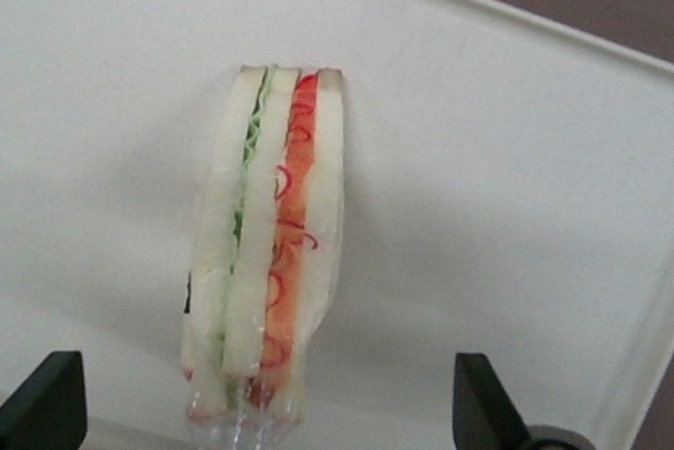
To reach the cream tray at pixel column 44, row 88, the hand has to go left.
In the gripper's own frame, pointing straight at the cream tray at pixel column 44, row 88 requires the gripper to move up.
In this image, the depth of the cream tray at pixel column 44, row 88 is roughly 0.28 metres.
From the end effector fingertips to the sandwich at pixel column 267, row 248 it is 0.06 metres.
